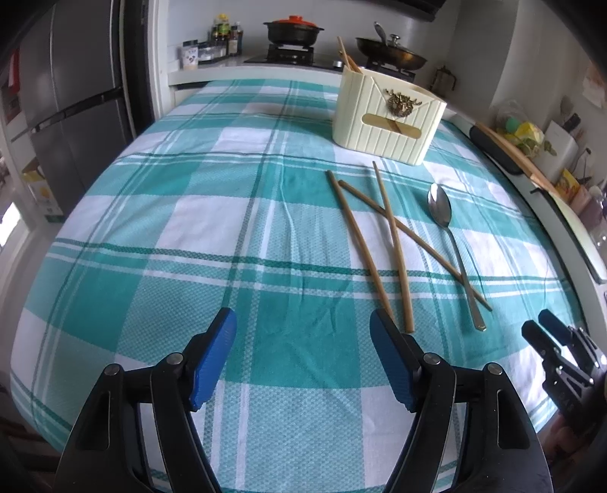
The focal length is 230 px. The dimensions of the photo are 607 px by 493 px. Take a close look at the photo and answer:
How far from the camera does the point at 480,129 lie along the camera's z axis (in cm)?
51.1

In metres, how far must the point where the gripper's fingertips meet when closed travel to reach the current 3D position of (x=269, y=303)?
0.045

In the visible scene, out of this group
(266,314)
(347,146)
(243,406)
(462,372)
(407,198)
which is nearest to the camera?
(462,372)

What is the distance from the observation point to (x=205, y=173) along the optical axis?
0.257m

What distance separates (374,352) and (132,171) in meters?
0.359

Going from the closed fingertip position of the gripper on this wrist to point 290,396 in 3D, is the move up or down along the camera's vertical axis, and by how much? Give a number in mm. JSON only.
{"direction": "down", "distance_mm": 57}

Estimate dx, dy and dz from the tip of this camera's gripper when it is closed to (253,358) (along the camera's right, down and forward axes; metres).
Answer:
(-0.031, 0.036, 0.010)

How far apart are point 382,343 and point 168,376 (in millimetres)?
87

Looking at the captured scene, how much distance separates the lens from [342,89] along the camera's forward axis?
0.980 feet

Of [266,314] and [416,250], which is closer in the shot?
[266,314]

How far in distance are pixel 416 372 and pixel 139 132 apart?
0.966m

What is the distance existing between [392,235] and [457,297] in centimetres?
9.3

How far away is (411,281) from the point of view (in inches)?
7.65

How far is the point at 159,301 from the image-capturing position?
6.09 inches

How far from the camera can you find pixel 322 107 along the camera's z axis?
470 mm

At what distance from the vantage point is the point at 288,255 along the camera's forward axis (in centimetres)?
19.8

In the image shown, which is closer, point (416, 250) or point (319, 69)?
point (416, 250)

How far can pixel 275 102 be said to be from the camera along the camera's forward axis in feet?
1.505

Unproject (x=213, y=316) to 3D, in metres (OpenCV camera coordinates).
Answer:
(-0.064, 0.047, 0.155)

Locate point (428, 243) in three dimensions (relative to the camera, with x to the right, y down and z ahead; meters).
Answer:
(0.140, -0.009, 0.233)

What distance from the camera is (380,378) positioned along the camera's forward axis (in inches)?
5.51

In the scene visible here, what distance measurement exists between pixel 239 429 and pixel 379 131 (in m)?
0.385

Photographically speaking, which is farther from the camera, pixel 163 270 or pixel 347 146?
pixel 347 146

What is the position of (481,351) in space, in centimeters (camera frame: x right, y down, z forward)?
(16.6, 9.3, 15.5)

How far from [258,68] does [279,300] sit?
72.6 centimetres

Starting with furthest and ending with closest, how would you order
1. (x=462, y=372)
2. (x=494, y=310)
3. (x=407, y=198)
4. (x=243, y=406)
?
(x=407, y=198) > (x=494, y=310) > (x=243, y=406) > (x=462, y=372)

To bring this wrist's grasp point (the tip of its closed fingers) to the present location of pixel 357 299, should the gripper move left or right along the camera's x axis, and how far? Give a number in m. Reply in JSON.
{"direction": "right", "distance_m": 0.044}
